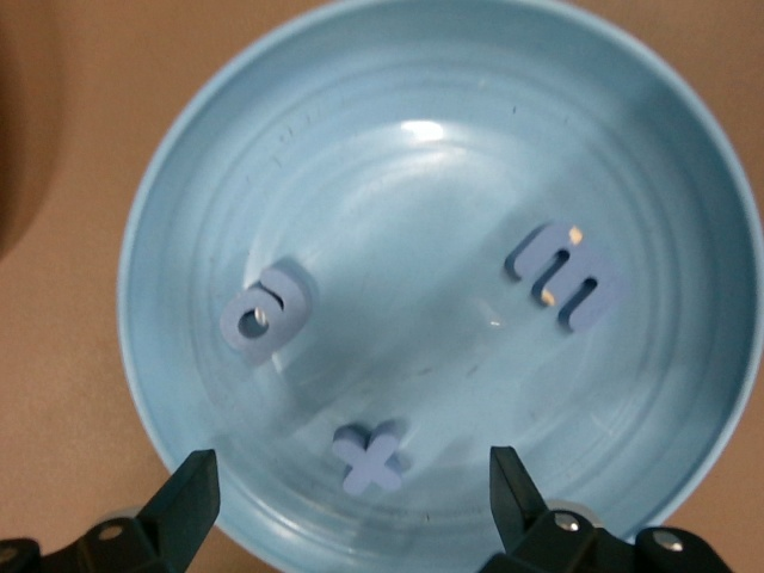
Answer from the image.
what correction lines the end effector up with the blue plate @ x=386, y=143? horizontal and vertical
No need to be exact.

right: 1cm, then up: 11cm

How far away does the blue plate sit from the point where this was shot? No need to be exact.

15cm

